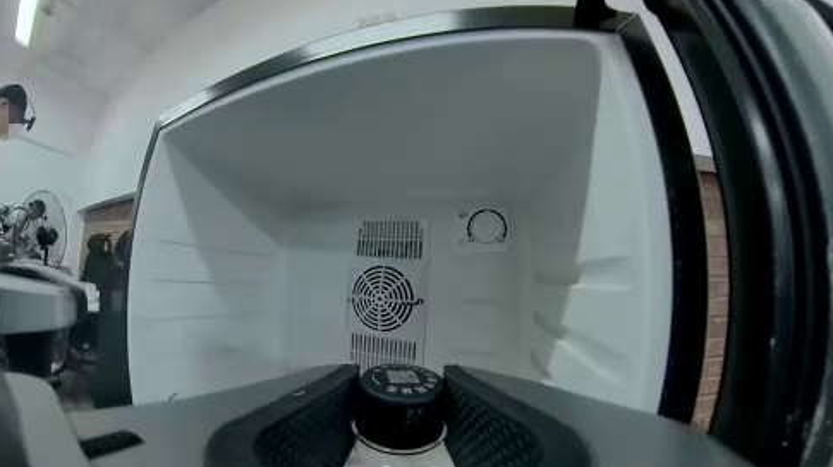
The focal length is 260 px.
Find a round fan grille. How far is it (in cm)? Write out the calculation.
Pixel: (382, 297)
Edge pixels: (359, 275), (405, 321)
Size in the image = √((405 − 359)² + (321 − 275)²) = 65 px
Actual size ≈ 8.2 cm
Distance from the camera = focal length × actual size ÷ size in the image = 260 × 8.2 ÷ 65 = 32.8 cm
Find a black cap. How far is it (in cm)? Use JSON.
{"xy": [401, 399], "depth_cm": 8.4}
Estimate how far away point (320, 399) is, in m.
0.074
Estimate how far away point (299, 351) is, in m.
0.350
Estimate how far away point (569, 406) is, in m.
0.061
